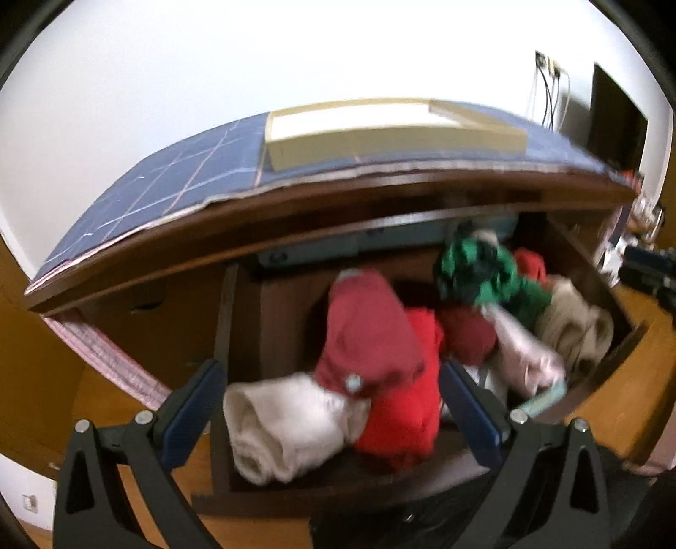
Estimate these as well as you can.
- the surface at column 231, row 137 to the surface at column 544, row 222 dist: 0.558 metres
- the surface at column 145, row 158 distance from lens: 0.539 metres
- the surface at column 181, row 358 depth from viewpoint: 0.358 metres
- depth of the surface at column 231, row 137: 0.409 metres
- depth at the surface at column 544, row 222: 0.282 metres
- viewer distance to the surface at column 248, row 394: 0.182 metres
- the surface at column 420, row 379 z distance from camera: 0.196 metres
- camera range to the surface at column 522, row 343: 0.197 metres
